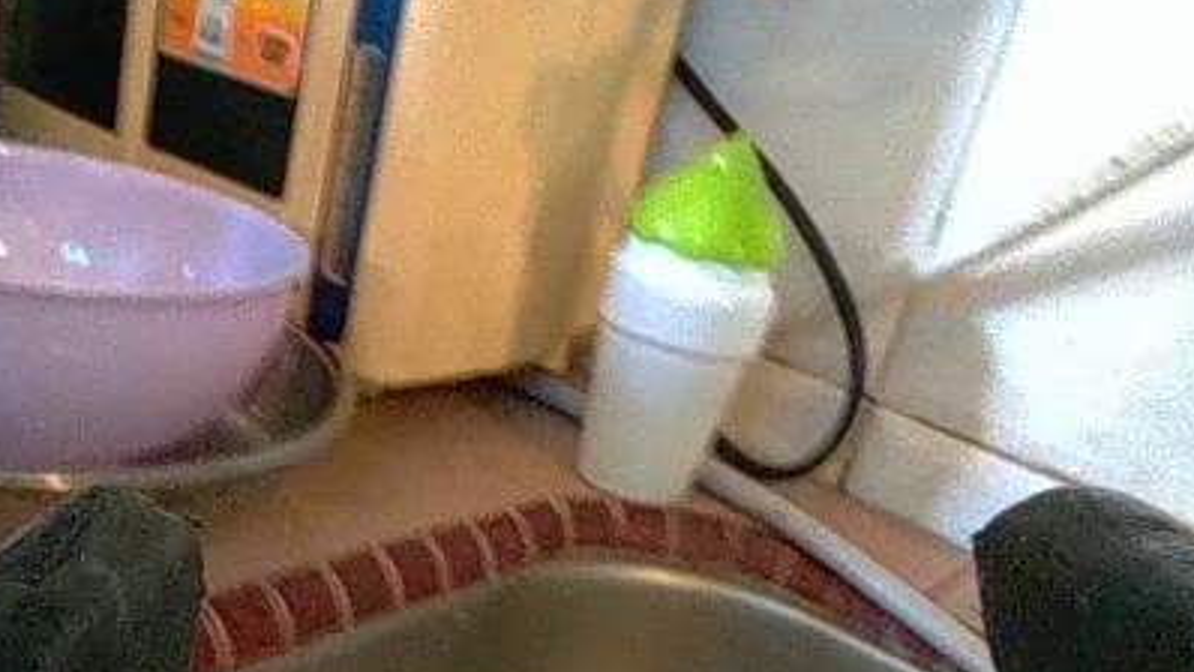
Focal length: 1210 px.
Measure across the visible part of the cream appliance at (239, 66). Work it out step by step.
True size ~ 24.2 cm
Edge pixels: (4, 66), (667, 66)
Size in the image = 667 - 4 = 663 px
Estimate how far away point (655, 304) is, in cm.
35.7
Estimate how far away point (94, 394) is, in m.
0.264
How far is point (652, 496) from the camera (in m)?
0.384
